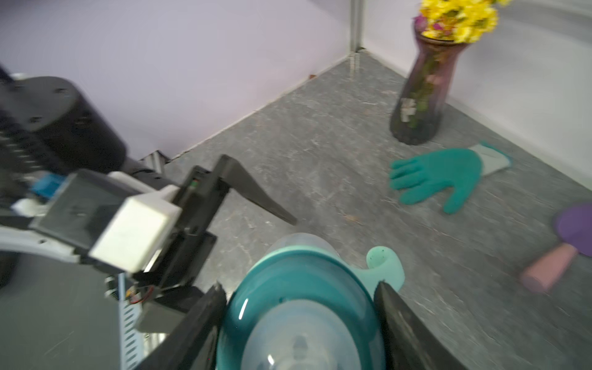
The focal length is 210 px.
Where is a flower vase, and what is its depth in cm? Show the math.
Pixel: (416, 117)
Edge pixels: (411, 144), (439, 40)
Span in pixels = √((439 - 411)² + (144 - 40)²) = 108 px
True span ≈ 19.9 cm
Depth = focal length × true span / span in pixels = 210 × 19.9 / 108 = 38.7 cm
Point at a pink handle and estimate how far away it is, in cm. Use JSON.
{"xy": [539, 276], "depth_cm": 28.2}
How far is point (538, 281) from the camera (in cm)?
27.9
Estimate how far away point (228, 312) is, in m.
0.08
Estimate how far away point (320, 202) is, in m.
0.44
